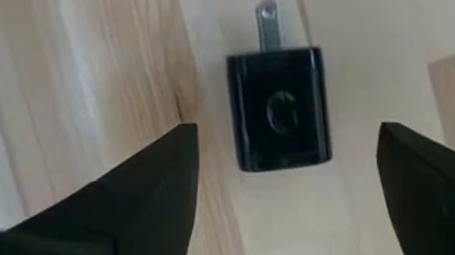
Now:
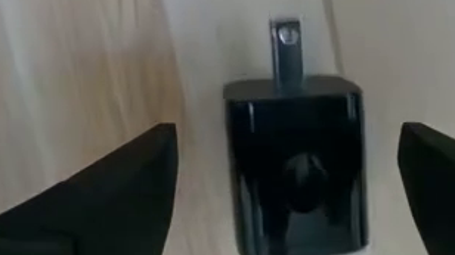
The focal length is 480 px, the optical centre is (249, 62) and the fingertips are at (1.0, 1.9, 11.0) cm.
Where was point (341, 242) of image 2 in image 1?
[312, 156]
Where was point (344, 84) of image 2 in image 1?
[311, 47]
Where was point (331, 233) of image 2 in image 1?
[304, 149]
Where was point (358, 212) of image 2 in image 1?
[322, 135]
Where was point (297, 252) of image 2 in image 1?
[279, 164]
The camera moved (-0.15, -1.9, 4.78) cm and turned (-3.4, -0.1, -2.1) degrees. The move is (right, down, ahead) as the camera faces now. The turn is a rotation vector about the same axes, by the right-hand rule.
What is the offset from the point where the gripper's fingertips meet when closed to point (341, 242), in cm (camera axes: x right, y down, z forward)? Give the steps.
Same point in image 1: (312, 156)
Lens distortion: small
Without the rotation = (312, 156) rotated by (3.4, 0.1, 2.1) degrees = (309, 129)
Disparity in y = 129 - 242 = -113 px
Pixels from centre = 129 - 62 = 67 px
Depth = (focal length × move down - pixels from centre × move ahead) / disparity = (480 × (-1.9) - 67 × 4.78) / (-113) = (-912 - 320.26) / (-113) = -1232.26 / (-113) = 10.9 cm
Right of the camera = (x - centre x) × depth / focal length = (341 - 249) × 10.9 / 480 = 2.1 cm
Down from the camera = (y - centre y) × depth / focal length = (242 - 62) × 10.9 / 480 = 4.1 cm
From the fingertips = (right, down, depth) - fingertips = (2.1, 4.1, 10.9) - (1.0, 1.9, 11.0) = (1.1, 2.2, -0.1) cm
Would the fingertips close on that exact spot? no
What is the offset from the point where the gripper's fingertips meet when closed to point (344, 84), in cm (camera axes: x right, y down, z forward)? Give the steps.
Same point in image 1: (311, 47)
Lens distortion: small
Without the rotation = (311, 47) rotated by (3.4, 0.1, 2.1) degrees = (313, 21)
Disparity in y = 21 - 84 = -63 px
Pixels from centre = 21 - 62 = -41 px
Depth = (focal length × move down - pixels from centre × move ahead) / disparity = (480 × (-1.9) - (-41) × 4.78) / (-63) = (-912 - (-195.98)) / (-63) = -716.02 / (-63) = 11.4 cm
Right of the camera = (x - centre x) × depth / focal length = (344 - 249) × 11.4 / 480 = 2.3 cm
Down from the camera = (y - centre y) × depth / focal length = (84 - 62) × 11.4 / 480 = 0.5 cm
From the fingertips = (right, down, depth) - fingertips = (2.3, 0.5, 11.4) - (1.0, 1.9, 11.0) = (1.3, -1.4, 0.4) cm
Would the fingertips close on that exact spot? maybe
